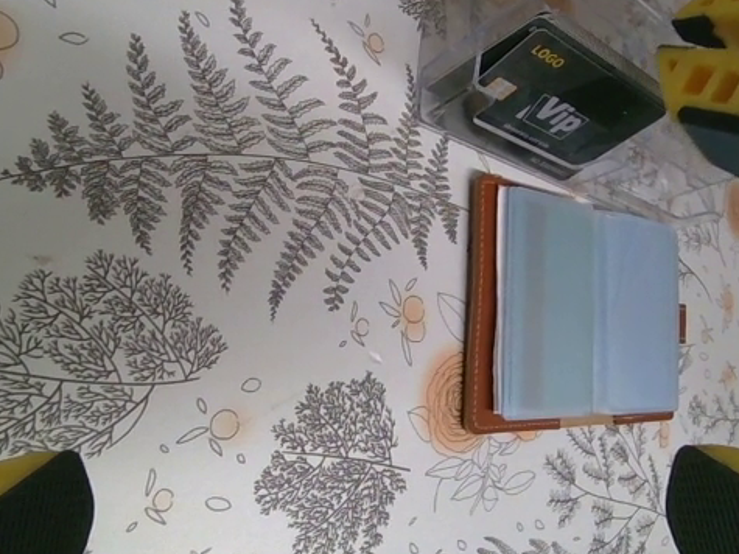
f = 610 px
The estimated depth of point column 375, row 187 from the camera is 21.8 cm.
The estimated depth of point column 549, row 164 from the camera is 26.8 cm.
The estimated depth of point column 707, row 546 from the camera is 8.5 cm.
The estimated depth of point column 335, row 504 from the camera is 20.1 cm.
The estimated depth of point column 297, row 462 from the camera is 19.4 cm.
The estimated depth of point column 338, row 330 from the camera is 20.5 cm.
